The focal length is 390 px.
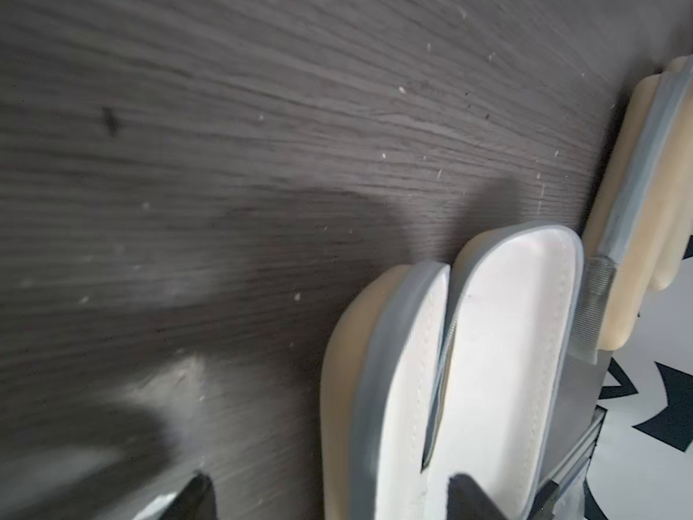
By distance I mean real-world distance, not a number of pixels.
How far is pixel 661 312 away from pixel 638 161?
0.42m

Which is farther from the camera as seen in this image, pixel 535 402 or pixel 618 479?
pixel 618 479

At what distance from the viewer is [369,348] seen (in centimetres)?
9.9

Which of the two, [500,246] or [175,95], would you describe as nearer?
[175,95]

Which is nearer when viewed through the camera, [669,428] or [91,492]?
[91,492]

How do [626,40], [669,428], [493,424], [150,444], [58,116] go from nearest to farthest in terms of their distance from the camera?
[58,116]
[150,444]
[493,424]
[626,40]
[669,428]

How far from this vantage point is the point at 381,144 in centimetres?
12.2

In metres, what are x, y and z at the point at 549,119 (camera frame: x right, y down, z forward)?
(0.100, -0.065, 0.204)

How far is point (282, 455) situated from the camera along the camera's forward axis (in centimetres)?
12.6

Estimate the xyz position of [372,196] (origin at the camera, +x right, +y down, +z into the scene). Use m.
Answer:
(0.008, -0.018, 0.125)

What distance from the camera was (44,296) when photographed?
0.07 meters

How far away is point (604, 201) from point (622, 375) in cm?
44.4

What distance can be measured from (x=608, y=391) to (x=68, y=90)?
735 millimetres

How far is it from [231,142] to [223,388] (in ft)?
0.19

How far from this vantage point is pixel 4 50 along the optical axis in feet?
0.19

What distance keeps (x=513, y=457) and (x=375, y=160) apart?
7.60 inches

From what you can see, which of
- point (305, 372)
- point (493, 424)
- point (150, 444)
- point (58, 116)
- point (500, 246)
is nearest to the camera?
point (58, 116)

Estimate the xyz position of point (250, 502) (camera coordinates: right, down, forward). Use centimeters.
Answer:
(-3.1, 7.2, 12.1)

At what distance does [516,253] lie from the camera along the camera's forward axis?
17.5cm

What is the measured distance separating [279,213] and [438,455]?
14.1 centimetres

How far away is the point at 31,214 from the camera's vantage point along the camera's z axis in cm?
6.5

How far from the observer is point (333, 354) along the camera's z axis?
106mm

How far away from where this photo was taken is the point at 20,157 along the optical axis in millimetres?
62
